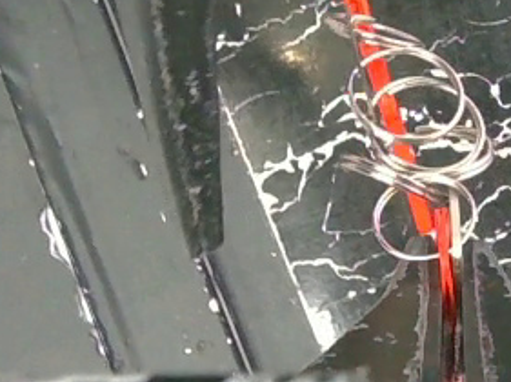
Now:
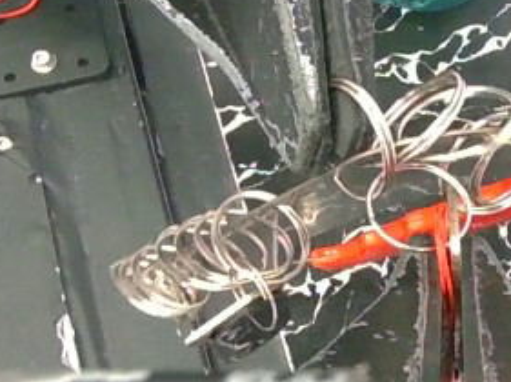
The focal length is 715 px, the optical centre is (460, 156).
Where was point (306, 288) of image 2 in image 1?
[288, 164]
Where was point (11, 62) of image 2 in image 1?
out of view
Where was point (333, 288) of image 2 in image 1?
[316, 162]
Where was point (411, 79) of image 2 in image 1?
out of view
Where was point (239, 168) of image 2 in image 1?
hidden
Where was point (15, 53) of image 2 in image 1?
out of view
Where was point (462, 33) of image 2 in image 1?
out of view
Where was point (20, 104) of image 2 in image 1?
out of view
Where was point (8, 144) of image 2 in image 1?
out of view
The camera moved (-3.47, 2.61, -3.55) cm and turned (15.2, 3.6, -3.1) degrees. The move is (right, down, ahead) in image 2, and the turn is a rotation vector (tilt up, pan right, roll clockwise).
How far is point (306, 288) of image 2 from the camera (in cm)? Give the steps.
Match in image 1: (288, 164)
Lens distortion: small
With the camera's turn undone = (288, 164) rotated by (-15.2, -3.6, 3.1) degrees = (226, 349)
Disparity in x = 226 - 306 = -80 px
Pixels from centre = 226 - 460 = -234 px
Depth = (focal length · move right - pixels from centre · move ahead) / disparity = (715 · (-3.47) - (-234) · (-3.55)) / (-80) = (-2481.05 - 830.7) / (-80) = -3311.75 / (-80) = 41.4 cm
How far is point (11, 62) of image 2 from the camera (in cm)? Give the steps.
Match in image 1: out of view, so can't triangulate
Depth by eye ≈ 41.9 cm
